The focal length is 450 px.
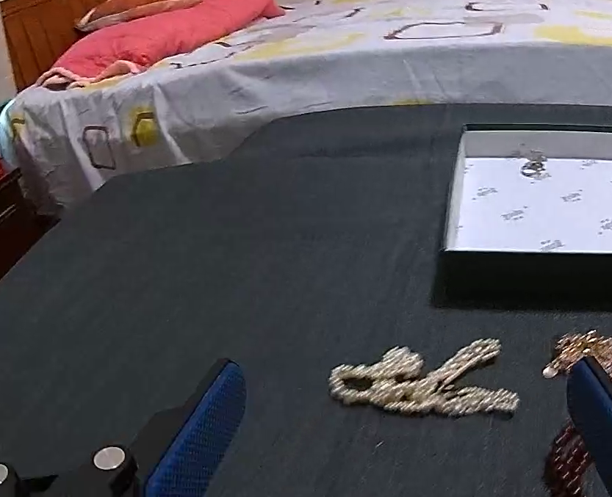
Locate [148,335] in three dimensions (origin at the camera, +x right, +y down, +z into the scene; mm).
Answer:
(-116, 61, 309)

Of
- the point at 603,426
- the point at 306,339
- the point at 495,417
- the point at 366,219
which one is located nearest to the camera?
the point at 603,426

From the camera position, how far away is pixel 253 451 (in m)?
0.214

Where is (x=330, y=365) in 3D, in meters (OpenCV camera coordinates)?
(0.012, 0.066, 0.251)

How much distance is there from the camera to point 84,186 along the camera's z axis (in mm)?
1041

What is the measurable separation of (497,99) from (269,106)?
0.380m

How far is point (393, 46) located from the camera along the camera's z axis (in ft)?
2.161

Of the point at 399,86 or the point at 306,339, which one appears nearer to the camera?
the point at 306,339

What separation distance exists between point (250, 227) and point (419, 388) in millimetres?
232

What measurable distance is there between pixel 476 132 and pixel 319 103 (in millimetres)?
365

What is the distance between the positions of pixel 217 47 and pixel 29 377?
100.9 centimetres

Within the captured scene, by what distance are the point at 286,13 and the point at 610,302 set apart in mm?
1796

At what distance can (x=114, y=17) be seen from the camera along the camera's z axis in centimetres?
126.9

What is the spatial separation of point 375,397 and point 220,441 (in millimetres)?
131

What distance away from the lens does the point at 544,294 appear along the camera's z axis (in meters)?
0.246

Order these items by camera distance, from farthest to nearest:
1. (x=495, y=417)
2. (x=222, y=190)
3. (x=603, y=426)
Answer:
1. (x=222, y=190)
2. (x=495, y=417)
3. (x=603, y=426)

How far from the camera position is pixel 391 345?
0.824 feet

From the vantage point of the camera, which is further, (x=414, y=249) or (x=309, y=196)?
(x=309, y=196)

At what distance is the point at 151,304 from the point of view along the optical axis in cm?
33.8

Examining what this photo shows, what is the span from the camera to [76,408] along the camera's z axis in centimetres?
26.3

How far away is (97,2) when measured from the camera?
145.2 centimetres

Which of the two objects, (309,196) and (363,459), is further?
(309,196)

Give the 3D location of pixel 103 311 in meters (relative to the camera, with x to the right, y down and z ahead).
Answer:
(-0.170, 0.051, 0.347)
